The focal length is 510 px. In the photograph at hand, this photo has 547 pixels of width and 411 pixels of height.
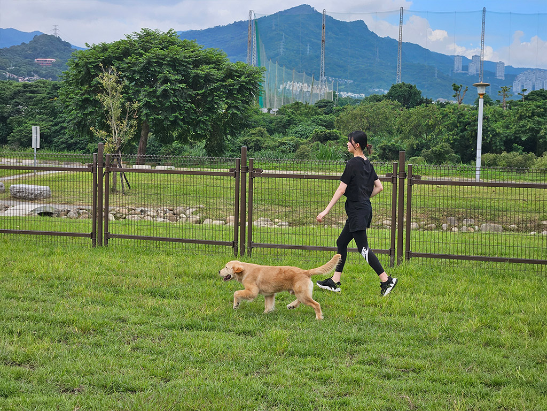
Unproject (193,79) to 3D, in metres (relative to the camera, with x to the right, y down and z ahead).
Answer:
(-4.78, -7.48, 30.42)

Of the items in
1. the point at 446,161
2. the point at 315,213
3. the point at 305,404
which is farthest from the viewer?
the point at 446,161

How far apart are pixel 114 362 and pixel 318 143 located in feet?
90.3

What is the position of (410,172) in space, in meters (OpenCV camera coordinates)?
(2.31, -0.55, 8.61)

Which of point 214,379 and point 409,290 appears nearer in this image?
point 214,379

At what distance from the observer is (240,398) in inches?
154

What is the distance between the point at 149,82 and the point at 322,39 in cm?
4362

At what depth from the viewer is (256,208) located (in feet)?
34.3

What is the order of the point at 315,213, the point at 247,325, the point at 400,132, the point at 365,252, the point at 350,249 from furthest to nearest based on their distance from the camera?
the point at 400,132, the point at 315,213, the point at 350,249, the point at 365,252, the point at 247,325

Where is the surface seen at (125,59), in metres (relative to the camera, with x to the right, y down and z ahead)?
(-8.62, -8.53, 29.88)

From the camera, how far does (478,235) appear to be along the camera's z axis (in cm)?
1038

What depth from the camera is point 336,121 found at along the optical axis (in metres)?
38.9

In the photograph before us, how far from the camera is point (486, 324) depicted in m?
5.81

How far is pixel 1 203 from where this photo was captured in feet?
47.1

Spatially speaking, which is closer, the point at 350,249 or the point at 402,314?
the point at 402,314

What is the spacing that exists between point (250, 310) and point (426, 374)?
96.1 inches

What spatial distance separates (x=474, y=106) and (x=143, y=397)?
39.4 metres

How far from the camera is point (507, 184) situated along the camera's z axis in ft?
26.8

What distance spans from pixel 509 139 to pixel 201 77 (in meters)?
19.1

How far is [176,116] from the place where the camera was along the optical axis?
95.4ft

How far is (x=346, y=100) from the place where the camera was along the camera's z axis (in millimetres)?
60938

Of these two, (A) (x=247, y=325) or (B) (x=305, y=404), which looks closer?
(B) (x=305, y=404)

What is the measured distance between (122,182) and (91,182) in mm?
791
